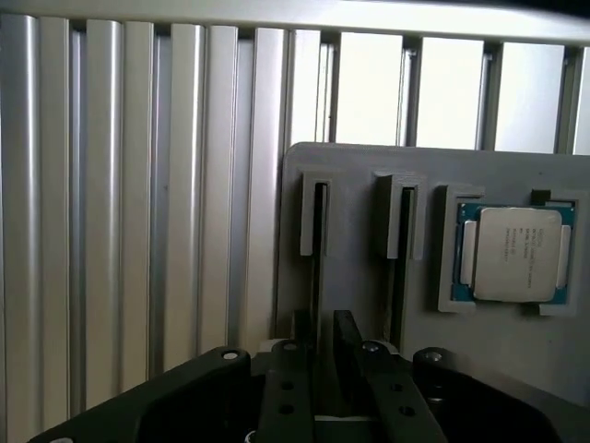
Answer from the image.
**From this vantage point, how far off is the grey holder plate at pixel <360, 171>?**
The depth is 173 millimetres.

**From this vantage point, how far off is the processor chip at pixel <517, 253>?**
The depth is 160 millimetres.

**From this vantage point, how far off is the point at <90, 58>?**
The depth is 174 millimetres.

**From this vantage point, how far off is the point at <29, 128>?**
The depth is 175 millimetres.

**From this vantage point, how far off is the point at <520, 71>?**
The depth is 177 millimetres.

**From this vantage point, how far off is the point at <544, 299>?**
The depth is 163 millimetres.

